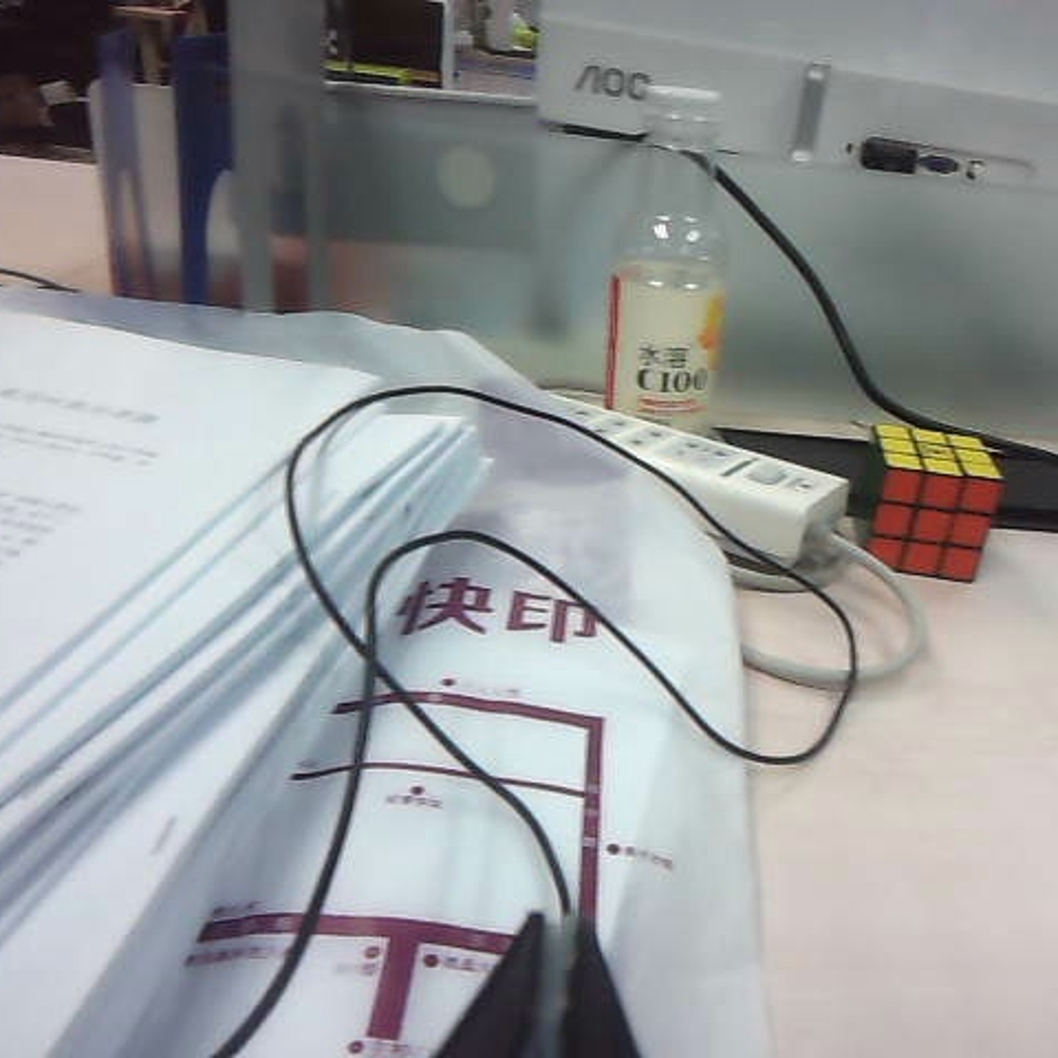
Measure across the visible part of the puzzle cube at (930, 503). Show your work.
Actual size ≈ 7.5 cm
Endpoints: (920, 574), (941, 432)
Size in pixels = √((941 − 920)² + (574 − 432)²) = 144 px
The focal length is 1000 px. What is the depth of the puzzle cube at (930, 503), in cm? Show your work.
Depth = focal length × actual size / size in pixels = 1000 × 7.5 / 144 = 52.1 cm
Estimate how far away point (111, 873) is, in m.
0.208
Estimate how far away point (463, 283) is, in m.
0.623
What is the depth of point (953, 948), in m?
0.299
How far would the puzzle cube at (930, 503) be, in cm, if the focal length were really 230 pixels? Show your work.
Depth = focal length × actual size / size in pixels = 230 × 7.5 / 144 = 12.0 cm
